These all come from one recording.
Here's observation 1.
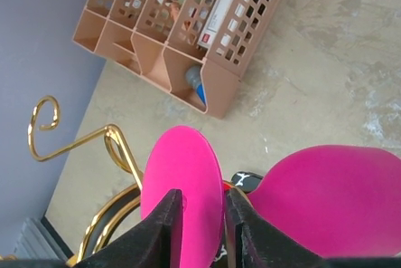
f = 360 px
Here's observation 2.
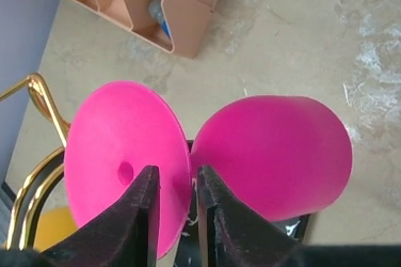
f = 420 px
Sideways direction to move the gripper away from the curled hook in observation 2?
Right.
